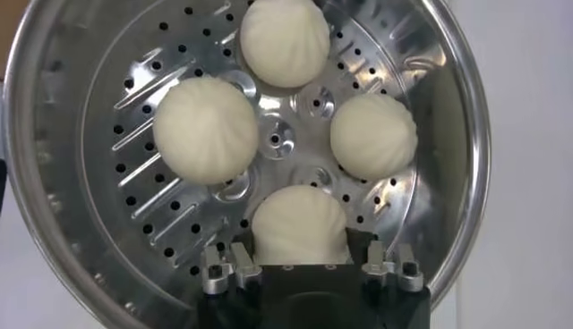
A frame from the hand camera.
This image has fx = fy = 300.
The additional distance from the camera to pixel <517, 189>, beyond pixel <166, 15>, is 6.9 inches.
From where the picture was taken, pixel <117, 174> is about 8.2 inches away.
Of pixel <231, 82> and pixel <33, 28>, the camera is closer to pixel <33, 28>.
